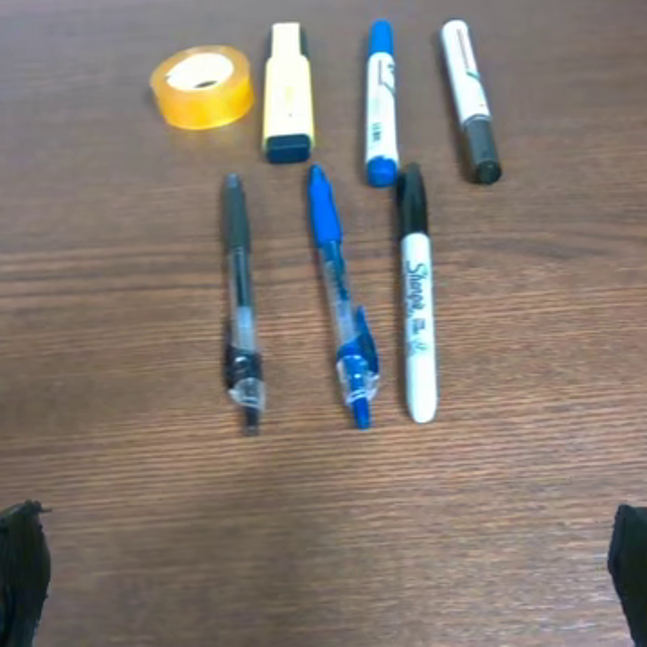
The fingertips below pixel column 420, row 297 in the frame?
Yes.
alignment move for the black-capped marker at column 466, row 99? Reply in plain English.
To line the gripper up with the black-capped marker at column 466, row 99, it should move 6.8 cm right and 5.0 cm up.
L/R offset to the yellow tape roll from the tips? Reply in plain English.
The TCP must translate sideways to align with the yellow tape roll, by 7.5 cm left.
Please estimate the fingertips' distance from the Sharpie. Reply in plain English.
Distance from the fingertips to the Sharpie: 15.4 cm.
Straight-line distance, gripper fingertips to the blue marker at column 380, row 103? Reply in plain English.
From the end effector fingertips to the blue marker at column 380, row 103 it is 26.2 cm.
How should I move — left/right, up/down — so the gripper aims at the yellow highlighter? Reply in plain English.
To point right at the yellow highlighter, I need to shift 2.8 cm left and 5.8 cm up.
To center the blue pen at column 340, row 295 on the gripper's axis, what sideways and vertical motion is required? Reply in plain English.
The alignment correction needed for the blue pen at column 340, row 295 in the gripper frame is 0.1 cm right and 2.0 cm down.
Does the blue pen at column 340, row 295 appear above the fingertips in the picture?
Yes.
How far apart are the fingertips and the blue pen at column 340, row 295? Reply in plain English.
The Euclidean distance from the gripper fingertips to the blue pen at column 340, row 295 is 15.6 cm.
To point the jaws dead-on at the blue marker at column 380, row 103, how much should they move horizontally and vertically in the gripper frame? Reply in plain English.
To center the blue marker at column 380, row 103 on the tool axis, the gripper moves 2.2 cm right and 4.8 cm up.
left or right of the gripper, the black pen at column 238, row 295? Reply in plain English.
Aligning the TCP with the black pen at column 238, row 295 requires a shift to the left.
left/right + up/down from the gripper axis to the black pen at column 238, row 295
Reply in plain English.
The sideways and vertical offset from the gripper's axis to the black pen at column 238, row 295 is 4.2 cm left and 2.1 cm down.
